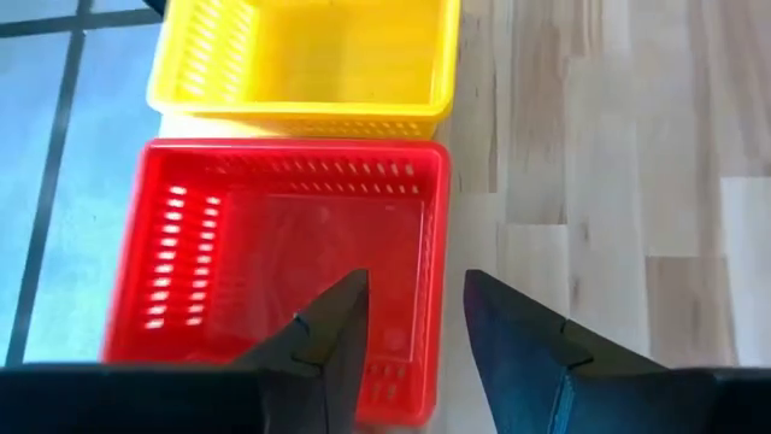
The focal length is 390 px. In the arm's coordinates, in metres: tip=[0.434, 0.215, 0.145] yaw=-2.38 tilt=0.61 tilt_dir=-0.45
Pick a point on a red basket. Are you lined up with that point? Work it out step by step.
Red basket: at (283, 261)
Going straight down, the gripper lands at: (444, 293)
Offset right in the picture ≈ -0.112 m
Offset up in the picture ≈ 0.024 m
Picture right, in the arm's axes = (cos(yaw), sin(yaw)) = (cos(-2.38), sin(-2.38)) = (-0.724, -0.690)
Picture up, in the arm's axes = (-sin(yaw), cos(yaw)) = (0.690, -0.724)
Move = offset right × picture right + offset up × picture up = -0.112 × (-0.724, -0.690) + 0.024 × (0.690, -0.724) = (0.098, 0.060) m
Goal = tip + move = (0.434, 0.215) + (0.098, 0.060) = (0.532, 0.275) m
Distance to move = √(0.098² + 0.060²) = 0.115 m
Lined up (within 0.02 m)? 0.115 ≥ 0.02, so no
